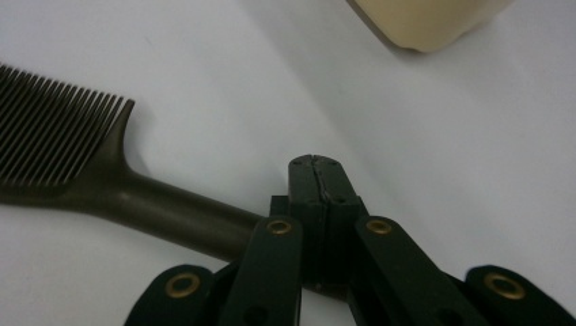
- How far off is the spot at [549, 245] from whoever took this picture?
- 12.7 cm
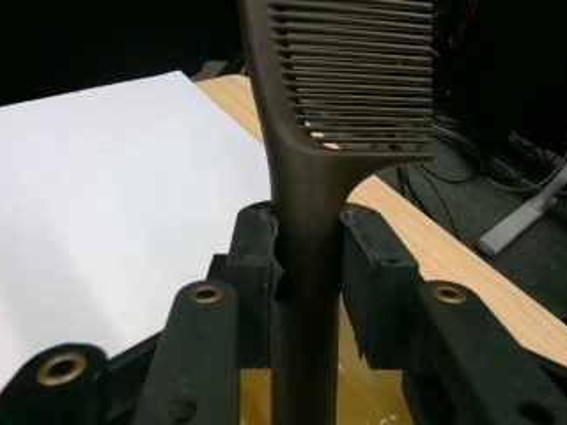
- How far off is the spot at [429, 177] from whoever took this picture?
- 156.7 cm
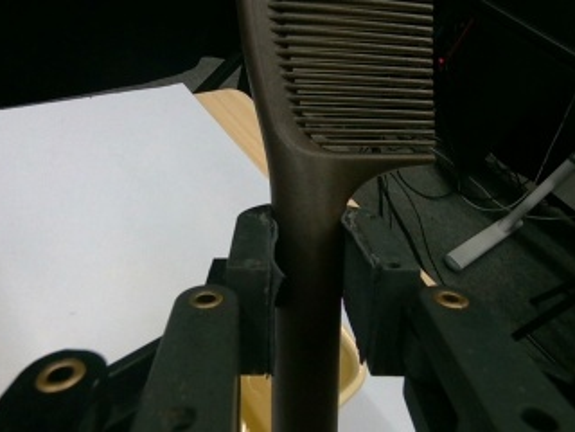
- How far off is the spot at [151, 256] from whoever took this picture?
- 33.0 cm
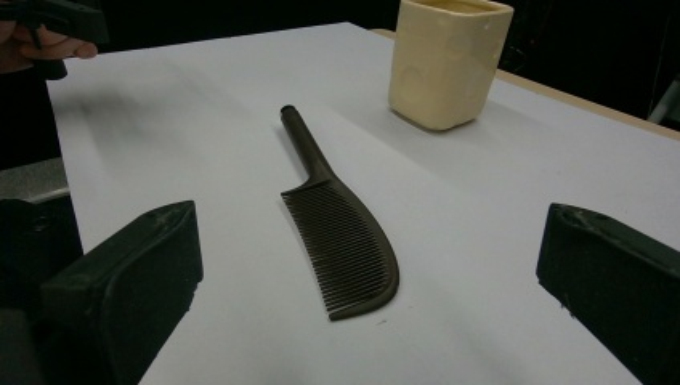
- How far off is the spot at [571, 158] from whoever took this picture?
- 32.1 cm
